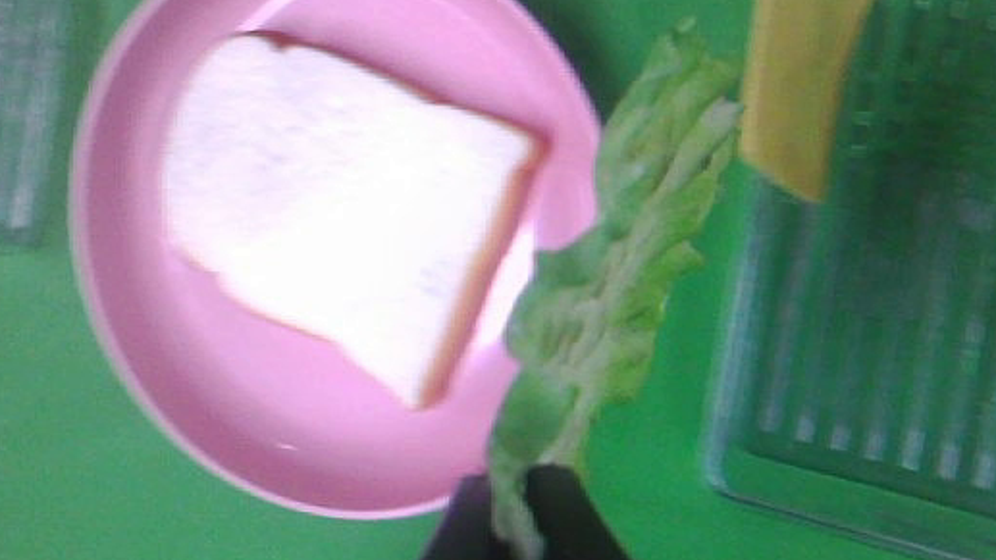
**Question:** Before the grasp: does the white bread slice at [349, 203] fit within a 130 mm grip aperture?
**Answer:** yep

**Question:** Need depth of the white bread slice at [349, 203] from the camera. Use mm. Answer in a sentence.
**Answer:** The estimated depth of the white bread slice at [349, 203] from the camera is 344 mm.

**Question:** Tell me the distance between the camera and the plate. Use mm. Answer in a sentence.
**Answer:** The plate lies at roughly 377 mm from the camera.

